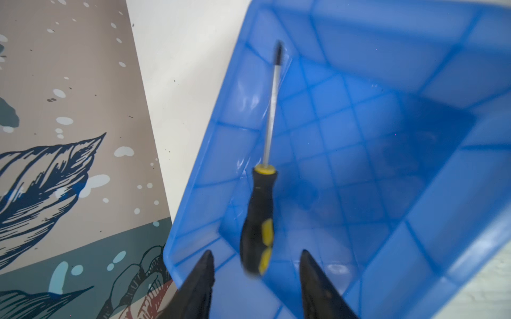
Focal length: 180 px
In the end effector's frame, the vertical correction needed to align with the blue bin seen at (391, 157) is 4 cm up.
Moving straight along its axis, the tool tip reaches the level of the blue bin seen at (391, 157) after 4 cm.
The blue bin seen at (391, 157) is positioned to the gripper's right.
